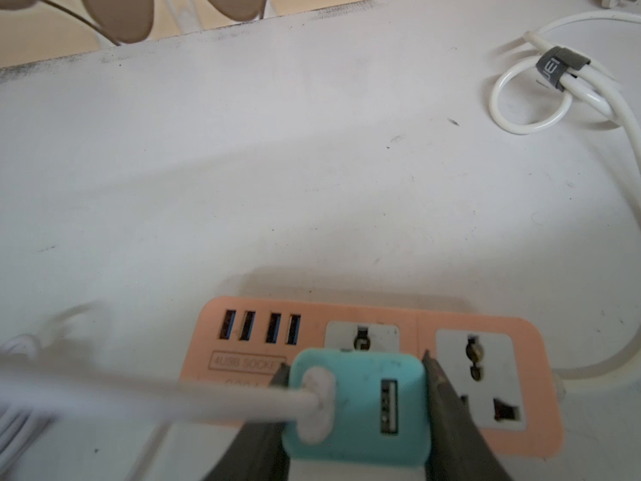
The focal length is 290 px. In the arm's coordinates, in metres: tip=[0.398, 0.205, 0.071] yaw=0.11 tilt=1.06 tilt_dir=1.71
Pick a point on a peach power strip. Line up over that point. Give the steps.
Peach power strip: at (531, 415)
Spot straight below the gripper: (353, 382)
Error right in the picture ≈ 0.071 m
Error up in the picture ≈ -0.006 m
Picture right, in the arm's axes = (cos(yaw), sin(yaw)) = (cos(0.11), sin(0.11)) = (0.994, 0.110)
Picture up, in the arm's axes = (-sin(yaw), cos(yaw)) = (-0.110, 0.994)
Move = error right × picture right + error up × picture up = 0.071 × (0.994, 0.110) + (-0.006) × (-0.110, 0.994) = (0.071, 0.002) m
New position = tip + move = (0.398, 0.205) + (0.071, 0.002) = (0.469, 0.207) m
Distance to move = √(0.071² + 0.002²) = 0.071 m
Already lined up (within 0.02 m)? 0.071 ≥ 0.02, so no
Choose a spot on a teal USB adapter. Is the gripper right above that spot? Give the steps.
Teal USB adapter: at (360, 415)
Spot straight below the gripper: (353, 382)
Error right in the picture ≈ 0.002 m
Error up in the picture ≈ -0.009 m
Picture right, in the arm's axes = (cos(yaw), sin(yaw)) = (cos(0.11), sin(0.11)) = (0.994, 0.110)
Picture up, in the arm's axes = (-sin(yaw), cos(yaw)) = (-0.110, 0.994)
Move = error right × picture right + error up × picture up = 0.002 × (0.994, 0.110) + (-0.009) × (-0.110, 0.994) = (0.003, -0.009) m
New position = tip + move = (0.398, 0.205) + (0.003, -0.009) = (0.401, 0.196) m
Distance to move = √(0.003² + (-0.009)²) = 0.009 m
Lined up (within 0.02 m)? 0.009 < 0.02, so yes
